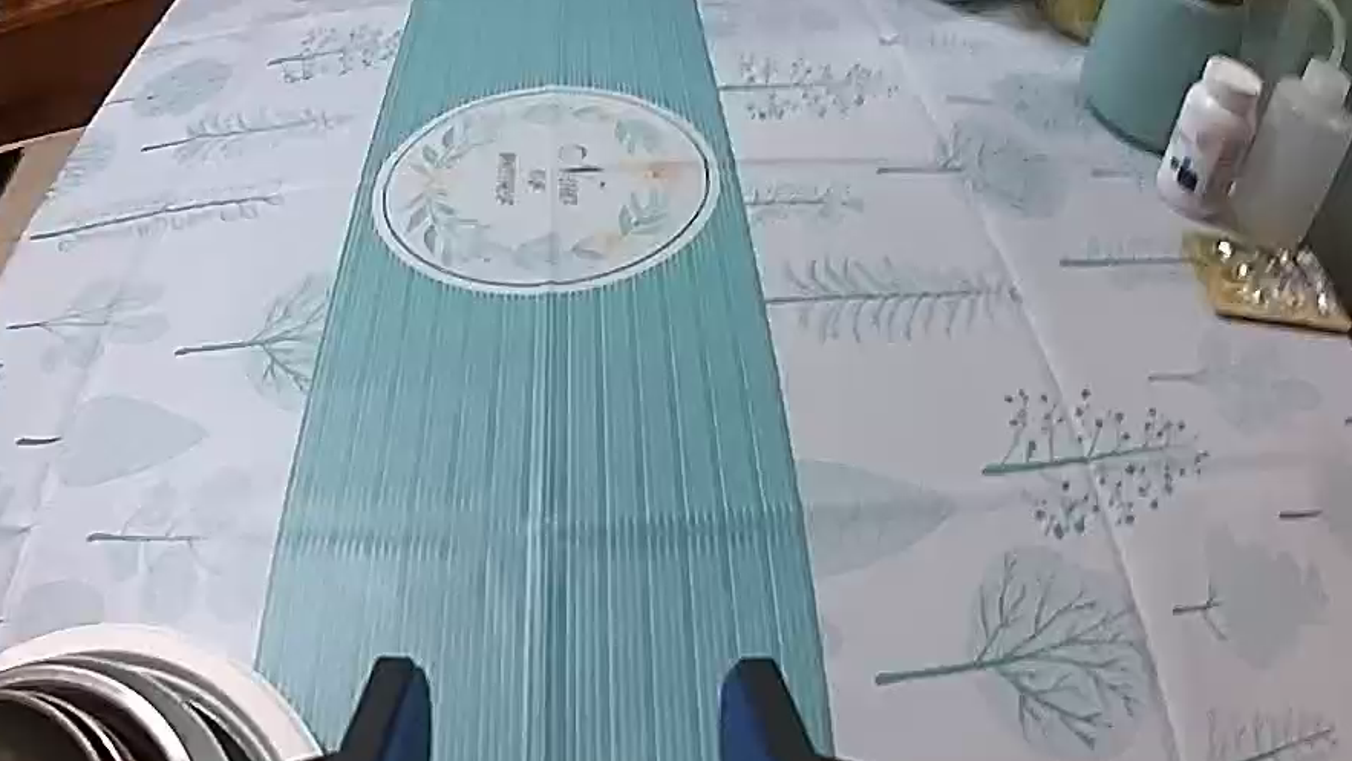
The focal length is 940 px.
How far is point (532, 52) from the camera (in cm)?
64.0
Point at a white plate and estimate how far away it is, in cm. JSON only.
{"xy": [271, 709], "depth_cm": 33.2}
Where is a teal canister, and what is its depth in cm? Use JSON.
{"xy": [1165, 37], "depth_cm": 48.2}
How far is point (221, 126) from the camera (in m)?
0.616
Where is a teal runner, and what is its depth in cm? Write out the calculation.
Position in the image: (553, 489)
Opposite edges: (276, 544), (803, 514)
Apparent span = sqrt((803 - 276)^2 + (544 - 514)^2) = 528 px
Physical span ≈ 23.0 cm
Depth = focal length * physical span / apparent span = 940 * 23.0 / 528 = 40.9 cm
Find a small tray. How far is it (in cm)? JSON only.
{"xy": [1265, 290], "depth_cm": 45.0}
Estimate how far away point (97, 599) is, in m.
0.385
